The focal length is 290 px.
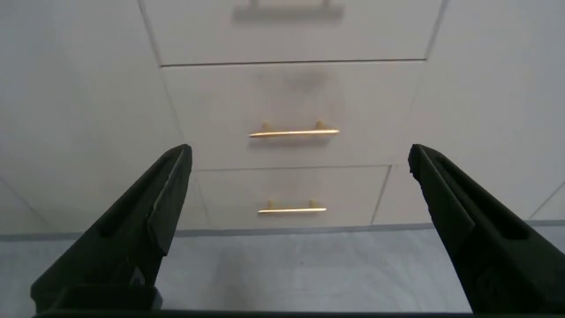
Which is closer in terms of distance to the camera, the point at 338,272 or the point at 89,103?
the point at 89,103

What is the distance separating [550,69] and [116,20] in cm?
61.5

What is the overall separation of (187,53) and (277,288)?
0.54 metres

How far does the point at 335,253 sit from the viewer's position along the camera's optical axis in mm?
731

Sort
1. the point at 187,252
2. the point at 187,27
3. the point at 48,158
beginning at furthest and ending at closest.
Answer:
the point at 187,252, the point at 48,158, the point at 187,27

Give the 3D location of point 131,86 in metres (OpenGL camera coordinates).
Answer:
(-0.225, 0.108, -0.432)

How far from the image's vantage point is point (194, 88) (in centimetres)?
43.8

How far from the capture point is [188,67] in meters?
0.41

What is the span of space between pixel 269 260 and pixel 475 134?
0.52 metres

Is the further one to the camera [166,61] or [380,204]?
[380,204]

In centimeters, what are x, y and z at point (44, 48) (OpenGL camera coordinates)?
(-31.9, 14.9, -38.8)

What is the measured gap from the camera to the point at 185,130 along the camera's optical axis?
1.622 ft

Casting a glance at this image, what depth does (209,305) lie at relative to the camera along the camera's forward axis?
0.67 m

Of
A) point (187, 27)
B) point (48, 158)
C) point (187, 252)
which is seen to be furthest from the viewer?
point (187, 252)

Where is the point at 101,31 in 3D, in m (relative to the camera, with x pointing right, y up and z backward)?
(-0.233, 0.165, -0.373)

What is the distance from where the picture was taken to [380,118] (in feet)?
1.61

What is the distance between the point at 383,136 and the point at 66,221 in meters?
0.74

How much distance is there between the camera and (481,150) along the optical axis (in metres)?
0.56

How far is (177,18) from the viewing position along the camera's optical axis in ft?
1.20

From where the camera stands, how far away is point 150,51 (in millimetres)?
395

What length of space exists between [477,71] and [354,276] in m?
0.50

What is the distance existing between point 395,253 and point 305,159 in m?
0.38

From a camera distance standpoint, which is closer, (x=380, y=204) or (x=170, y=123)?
(x=170, y=123)
